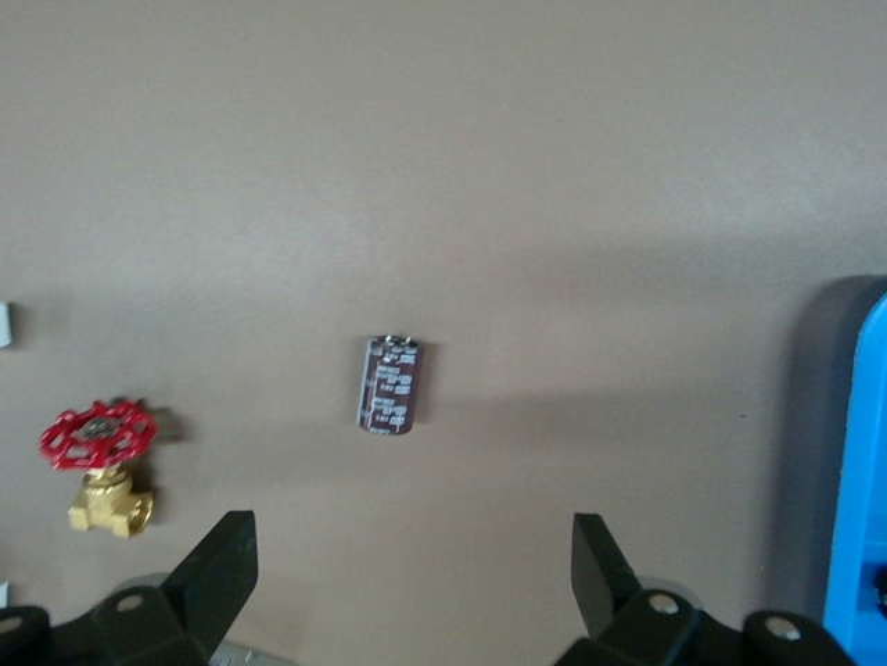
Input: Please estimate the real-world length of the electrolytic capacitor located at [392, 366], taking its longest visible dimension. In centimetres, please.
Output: Roughly 4.9 centimetres
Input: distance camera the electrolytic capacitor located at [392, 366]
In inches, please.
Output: Roughly 10.5 inches
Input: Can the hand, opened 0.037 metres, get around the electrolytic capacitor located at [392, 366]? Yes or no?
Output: Yes
